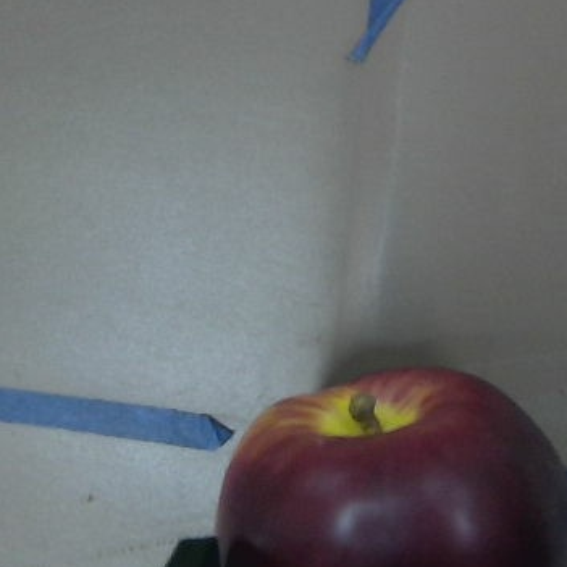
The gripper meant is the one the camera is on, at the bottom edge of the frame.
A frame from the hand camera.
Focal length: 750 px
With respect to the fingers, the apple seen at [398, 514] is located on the left.
